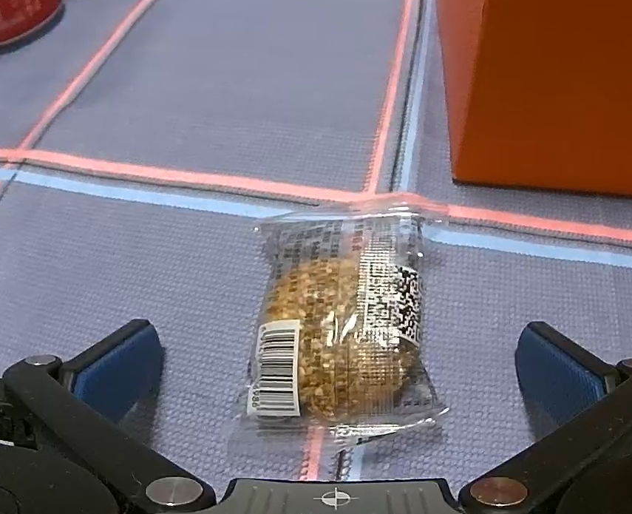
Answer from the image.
- How far apart are the spot at x=582, y=134 and the brown grain cake at x=343, y=323 in real space, point to point?
A) 4.0 inches
B) 1.9 inches
- A) 4.0 inches
- Please tell me whether the brown grain cake at x=343, y=323 or the spot at x=582, y=134 is farther from the camera.
A) the brown grain cake at x=343, y=323
B) the spot at x=582, y=134
- B) the spot at x=582, y=134
- What distance separates the spot at x=405, y=367 from the camera?
A) 1.8 inches
B) 5.2 inches
C) 8.8 inches
D) 3.1 inches
- B) 5.2 inches
- Straight-line distance, the spot at x=216, y=348 to the spot at x=61, y=71?
A) 14.5 inches
B) 6.9 inches
- B) 6.9 inches
- How much greater is the camera distance to the spot at x=61, y=71 than to the spot at x=216, y=348?
A) 2.1 inches
B) 5.6 inches
C) 9.1 inches
D) 3.4 inches
- D) 3.4 inches
- Distance of the spot at x=363, y=453 from the lens?
A) 3.3 inches
B) 5.5 inches
- B) 5.5 inches
- Taking the spot at x=561, y=58 as the closer one, how much farther is the spot at x=464, y=170?
A) 1.8 inches
B) 2.8 inches
- A) 1.8 inches
